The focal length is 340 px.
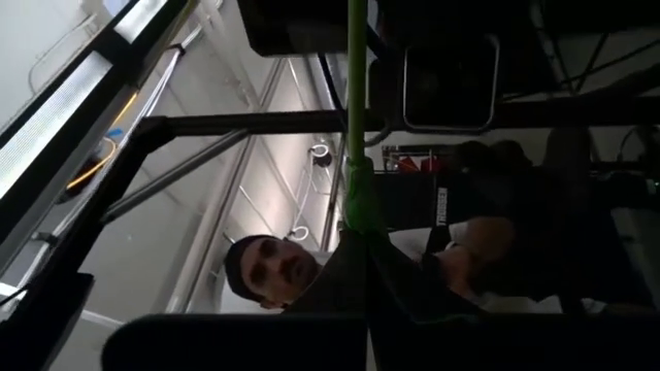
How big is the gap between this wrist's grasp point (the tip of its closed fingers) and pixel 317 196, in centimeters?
506.2

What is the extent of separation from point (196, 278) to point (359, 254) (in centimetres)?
249.2

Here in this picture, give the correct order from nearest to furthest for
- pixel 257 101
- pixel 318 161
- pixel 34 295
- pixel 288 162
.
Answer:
1. pixel 34 295
2. pixel 257 101
3. pixel 288 162
4. pixel 318 161

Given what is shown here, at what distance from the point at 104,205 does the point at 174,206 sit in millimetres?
2121

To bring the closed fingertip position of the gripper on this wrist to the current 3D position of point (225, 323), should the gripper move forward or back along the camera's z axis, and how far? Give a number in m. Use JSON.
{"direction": "back", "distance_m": 0.075}

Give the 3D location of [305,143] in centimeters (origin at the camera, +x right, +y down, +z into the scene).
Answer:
(-42.1, -67.5, 523.2)

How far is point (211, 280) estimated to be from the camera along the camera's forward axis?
8.050 ft

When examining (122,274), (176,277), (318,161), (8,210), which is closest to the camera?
(8,210)

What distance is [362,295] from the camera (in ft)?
0.212

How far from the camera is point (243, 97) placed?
348.7 centimetres

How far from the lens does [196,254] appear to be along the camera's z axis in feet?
7.852

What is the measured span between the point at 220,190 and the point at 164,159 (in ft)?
1.686

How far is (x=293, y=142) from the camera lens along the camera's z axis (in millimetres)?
4716

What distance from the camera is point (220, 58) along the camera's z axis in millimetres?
3128

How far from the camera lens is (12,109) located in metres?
1.621

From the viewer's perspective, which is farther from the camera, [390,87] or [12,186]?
[12,186]

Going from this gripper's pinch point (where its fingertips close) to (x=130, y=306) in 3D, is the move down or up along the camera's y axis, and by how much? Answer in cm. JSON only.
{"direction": "down", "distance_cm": 74.6}

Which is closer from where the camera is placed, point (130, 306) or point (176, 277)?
point (130, 306)

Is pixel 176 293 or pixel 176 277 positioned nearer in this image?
pixel 176 293

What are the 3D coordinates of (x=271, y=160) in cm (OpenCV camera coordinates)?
(-73.1, -32.0, 401.1)

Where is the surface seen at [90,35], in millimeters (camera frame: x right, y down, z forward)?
(-1491, -931, 2031)

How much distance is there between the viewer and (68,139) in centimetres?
101.0

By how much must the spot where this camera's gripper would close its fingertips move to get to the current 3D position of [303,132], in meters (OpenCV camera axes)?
(-0.065, -0.121, 0.517)

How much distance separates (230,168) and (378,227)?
9.782ft

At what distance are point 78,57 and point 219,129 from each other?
31.29 inches

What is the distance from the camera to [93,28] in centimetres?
204.6

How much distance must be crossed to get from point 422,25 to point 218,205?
2720mm
